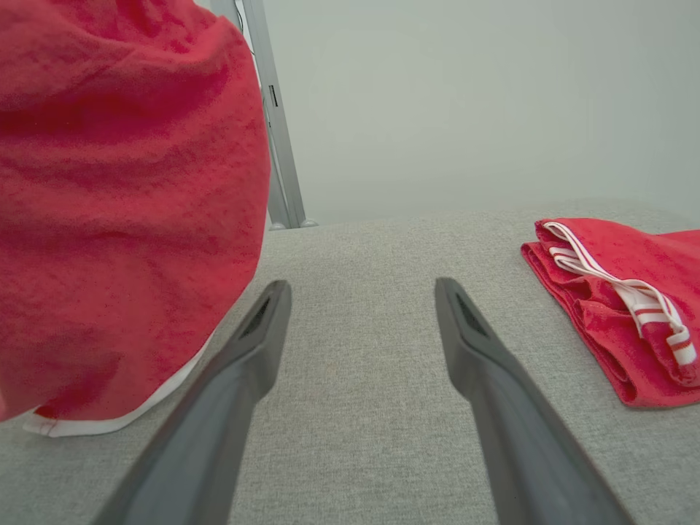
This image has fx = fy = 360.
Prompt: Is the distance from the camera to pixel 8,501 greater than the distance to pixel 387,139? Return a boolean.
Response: false

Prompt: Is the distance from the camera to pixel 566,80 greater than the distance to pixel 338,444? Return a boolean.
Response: true

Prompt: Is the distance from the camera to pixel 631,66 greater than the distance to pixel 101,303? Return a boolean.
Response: true

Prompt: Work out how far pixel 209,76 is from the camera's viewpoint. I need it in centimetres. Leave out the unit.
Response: 17.8

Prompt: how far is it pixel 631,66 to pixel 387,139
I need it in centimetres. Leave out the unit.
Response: 42.6

